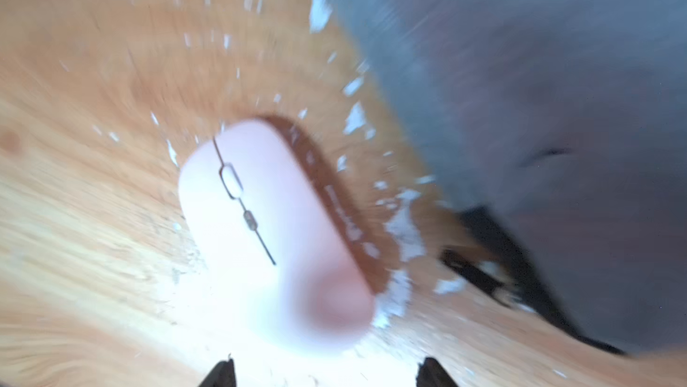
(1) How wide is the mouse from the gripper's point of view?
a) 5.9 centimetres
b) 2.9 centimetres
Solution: a) 5.9 centimetres
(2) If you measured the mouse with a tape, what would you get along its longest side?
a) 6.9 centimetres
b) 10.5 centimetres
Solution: b) 10.5 centimetres
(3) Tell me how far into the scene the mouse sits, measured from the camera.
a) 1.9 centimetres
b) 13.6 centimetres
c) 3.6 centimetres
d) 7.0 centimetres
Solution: b) 13.6 centimetres
